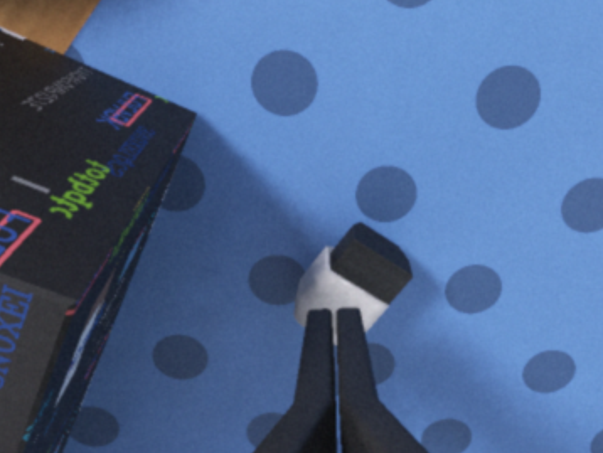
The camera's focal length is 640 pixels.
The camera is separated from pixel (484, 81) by 161 mm.
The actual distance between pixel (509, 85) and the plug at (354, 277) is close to 64 mm.
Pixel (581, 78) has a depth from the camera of 160 mm.
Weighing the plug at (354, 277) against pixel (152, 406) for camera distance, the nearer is the plug at (354, 277).
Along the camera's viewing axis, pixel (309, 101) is 165 mm out.
